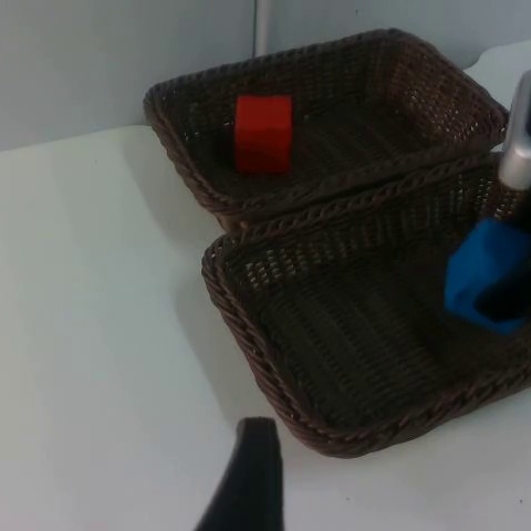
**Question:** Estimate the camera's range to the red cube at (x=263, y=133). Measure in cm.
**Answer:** 58.5 centimeters.

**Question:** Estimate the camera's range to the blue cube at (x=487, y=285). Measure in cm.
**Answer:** 44.5 centimeters.

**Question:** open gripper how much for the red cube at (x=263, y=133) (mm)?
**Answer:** 50 millimeters.

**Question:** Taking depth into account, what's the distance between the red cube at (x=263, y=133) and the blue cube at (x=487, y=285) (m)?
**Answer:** 0.234 meters.

